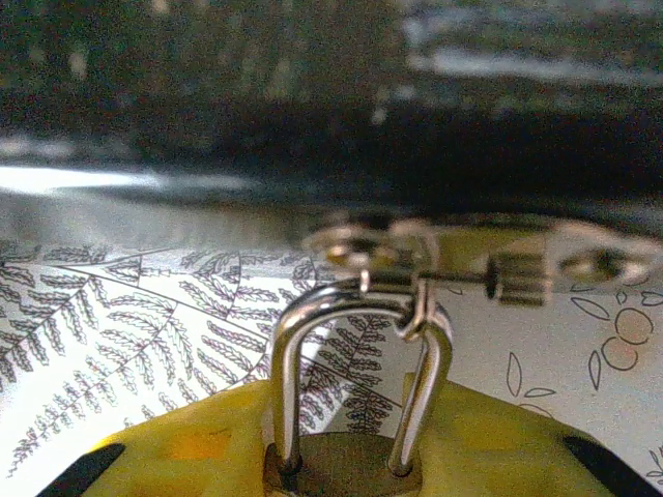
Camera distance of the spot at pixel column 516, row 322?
Roughly 10.2 centimeters
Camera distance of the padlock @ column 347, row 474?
Roughly 8.2 centimeters
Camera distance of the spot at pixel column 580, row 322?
Roughly 10.2 centimeters
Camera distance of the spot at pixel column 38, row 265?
Roughly 10.6 centimeters
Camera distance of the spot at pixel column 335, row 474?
Roughly 8.2 centimeters
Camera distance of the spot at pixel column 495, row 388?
Roughly 10.0 centimeters
